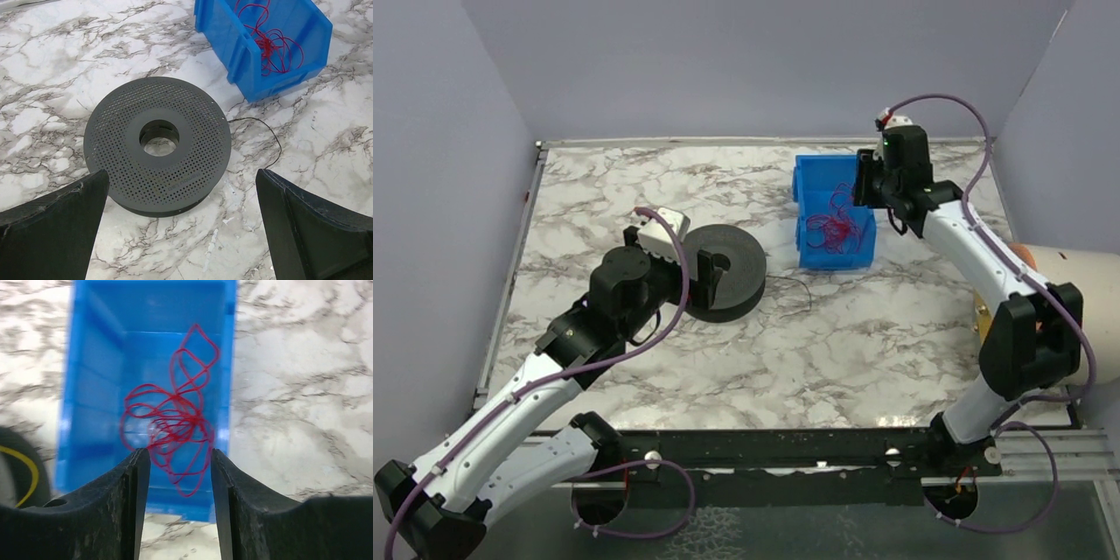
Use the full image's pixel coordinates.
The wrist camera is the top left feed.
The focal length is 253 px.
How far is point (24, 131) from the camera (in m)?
0.396
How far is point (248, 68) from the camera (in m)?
0.399
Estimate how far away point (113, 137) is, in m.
0.337
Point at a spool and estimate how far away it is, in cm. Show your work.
Location: (191, 157)
Opposite edges: (107, 94), (208, 194)
Span in the image = sqrt((208 - 107)^2 + (194 - 94)^2) = 142 px
Physical span ≈ 19.9 cm
Distance = focal length * physical span / span in the image = 253 * 19.9 / 142 = 35.5 cm
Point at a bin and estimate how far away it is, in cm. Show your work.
Location: (238, 52)
Opposite edges: (214, 51), (328, 51)
Span in the image = 328 - 214 = 114 px
Physical span ≈ 19.6 cm
Distance = focal length * physical span / span in the image = 253 * 19.6 / 114 = 43.5 cm
